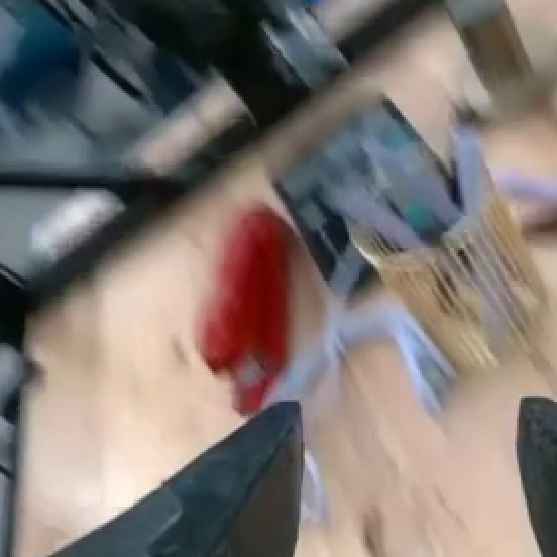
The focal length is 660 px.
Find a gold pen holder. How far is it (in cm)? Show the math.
Position in the image: (465, 281)
Endpoints: (408, 306), (520, 234)
Span in the image = √((520 − 408)² + (306 − 234)²) = 133 px
Actual span ≈ 7.2 cm
Depth = focal length × actual span / span in the image = 660 × 7.2 / 133 = 35.7 cm
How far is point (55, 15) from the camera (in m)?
2.17
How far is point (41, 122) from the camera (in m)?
2.35
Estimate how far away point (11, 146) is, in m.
2.35
